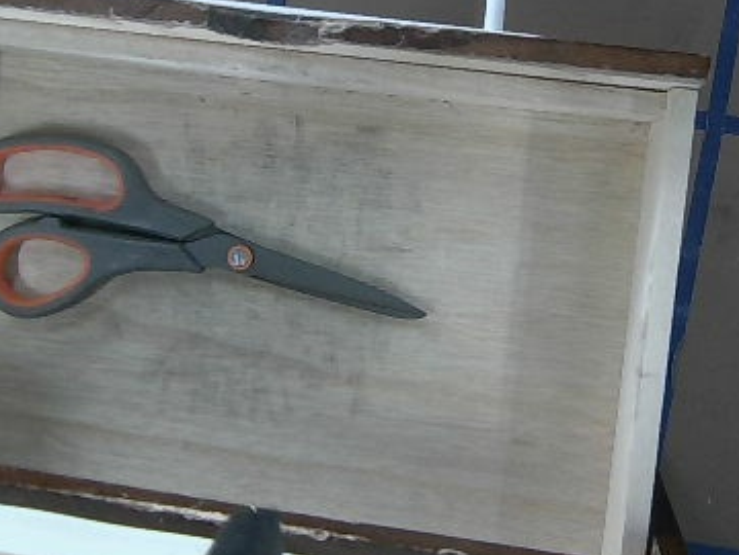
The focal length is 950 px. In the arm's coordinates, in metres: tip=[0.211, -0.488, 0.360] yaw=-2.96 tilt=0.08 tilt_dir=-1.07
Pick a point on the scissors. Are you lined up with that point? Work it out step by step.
Scissors: pixel (124, 231)
Going straight down, the gripper lands at: (543, 297)
Gap right in the image ~ -0.176 m
Gap up in the image ~ 0.032 m
Image right, in the arm's axes = (cos(yaw), sin(yaw)) = (cos(-2.96), sin(-2.96)) = (-0.984, -0.181)
Image up, in the arm's axes = (-sin(yaw), cos(yaw)) = (0.181, -0.984)
Move = gap right * image right + gap up * image up = -0.176 * (-0.984, -0.181) + 0.032 * (0.181, -0.984) = (0.179, 0.000) m
Target = tip + move = (0.211, -0.488) + (0.179, 0.000) = (0.390, -0.488) m
Length of the move = sqrt(0.179**2 + 0.000**2) = 0.179 m
Lined up (within 0.02 m)? 0.179 >= 0.02, so no
